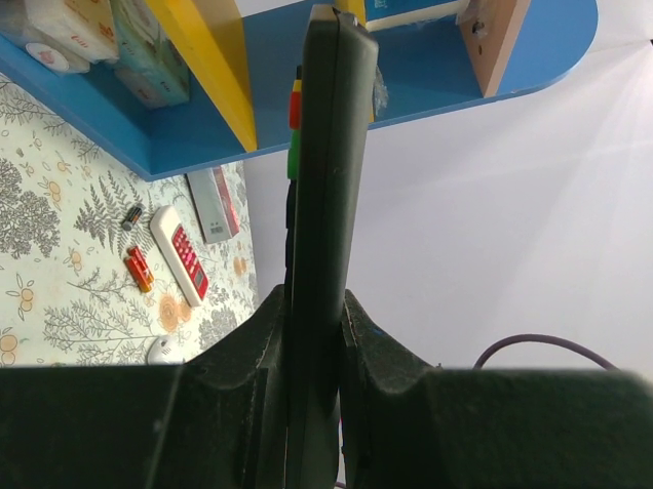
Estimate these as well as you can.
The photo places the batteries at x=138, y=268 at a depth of 0.408 meters.
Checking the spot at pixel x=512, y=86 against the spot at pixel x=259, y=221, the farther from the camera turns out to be the spot at pixel x=259, y=221.
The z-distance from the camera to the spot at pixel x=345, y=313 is 0.112 meters.
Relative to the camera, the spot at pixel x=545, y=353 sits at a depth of 0.768 meters.
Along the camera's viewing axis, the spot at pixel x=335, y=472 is 0.107 meters out.
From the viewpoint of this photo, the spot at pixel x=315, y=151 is 0.076 meters away.
